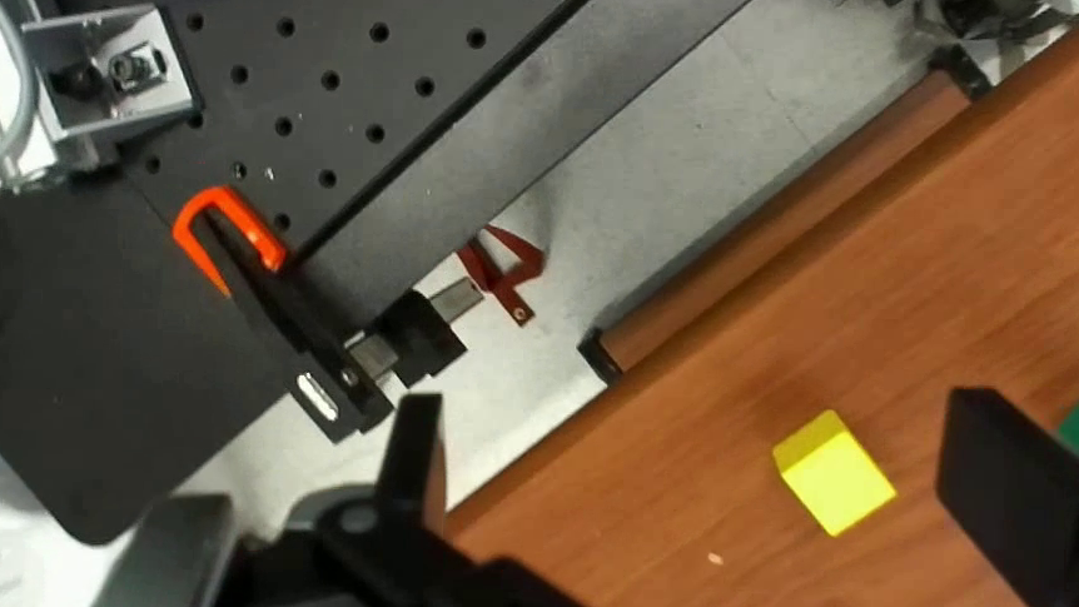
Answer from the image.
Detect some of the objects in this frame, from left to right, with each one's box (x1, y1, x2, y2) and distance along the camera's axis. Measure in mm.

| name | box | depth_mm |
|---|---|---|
| black clamp | [173, 186, 392, 442] | 349 |
| yellow block | [772, 411, 896, 536] | 342 |

